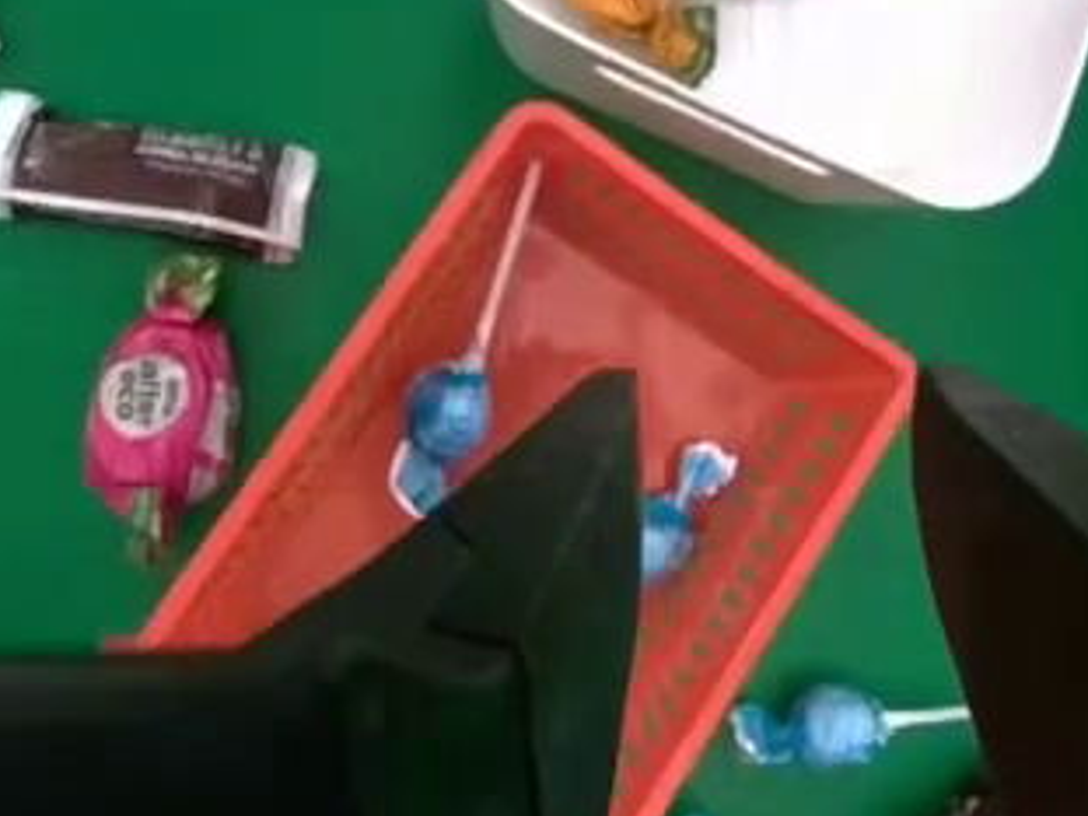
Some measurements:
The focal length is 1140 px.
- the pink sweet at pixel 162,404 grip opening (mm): 33
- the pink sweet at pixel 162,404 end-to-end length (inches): 2.9
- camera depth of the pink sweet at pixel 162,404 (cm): 26.9
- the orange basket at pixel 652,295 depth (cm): 30.6
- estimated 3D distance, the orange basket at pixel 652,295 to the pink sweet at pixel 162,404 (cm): 12.4
